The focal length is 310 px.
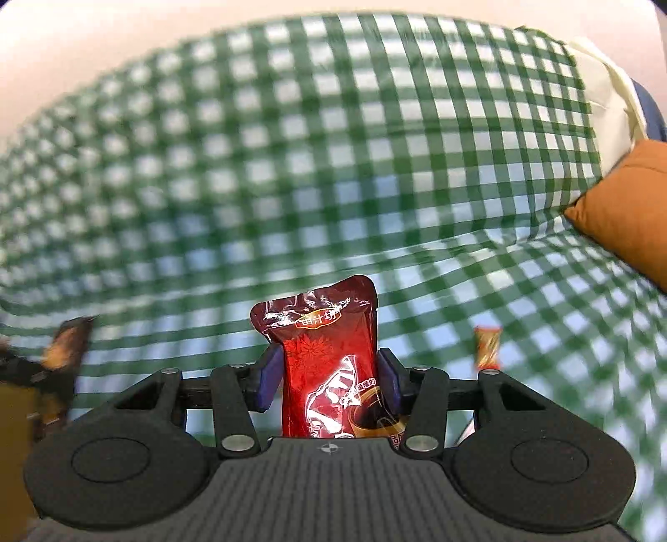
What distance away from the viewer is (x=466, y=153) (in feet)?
1.447

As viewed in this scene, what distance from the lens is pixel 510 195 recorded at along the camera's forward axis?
1.508 feet

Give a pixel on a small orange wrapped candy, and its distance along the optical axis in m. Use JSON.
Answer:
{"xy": [487, 346], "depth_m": 0.297}

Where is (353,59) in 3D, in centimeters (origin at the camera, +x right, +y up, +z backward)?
(3.5, 33.8, -39.5)

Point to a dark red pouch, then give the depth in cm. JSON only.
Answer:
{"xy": [329, 359], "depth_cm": 14.1}

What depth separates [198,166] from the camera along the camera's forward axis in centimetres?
42.5

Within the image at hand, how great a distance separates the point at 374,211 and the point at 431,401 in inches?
16.40

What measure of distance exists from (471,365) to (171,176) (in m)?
0.482

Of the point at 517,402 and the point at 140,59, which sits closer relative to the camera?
the point at 517,402

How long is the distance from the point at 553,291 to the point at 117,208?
67.2 cm

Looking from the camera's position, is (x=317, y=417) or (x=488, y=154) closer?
(x=317, y=417)

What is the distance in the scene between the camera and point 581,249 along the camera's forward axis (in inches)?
15.67

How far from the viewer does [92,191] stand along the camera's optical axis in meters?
0.409

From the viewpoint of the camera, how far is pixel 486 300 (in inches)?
13.98

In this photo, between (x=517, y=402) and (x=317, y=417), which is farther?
(x=317, y=417)

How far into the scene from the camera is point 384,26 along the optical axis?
38.3cm

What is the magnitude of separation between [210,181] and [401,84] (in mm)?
330

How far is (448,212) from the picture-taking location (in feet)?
1.536

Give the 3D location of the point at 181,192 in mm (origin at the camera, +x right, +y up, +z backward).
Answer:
(-232, 133, -432)
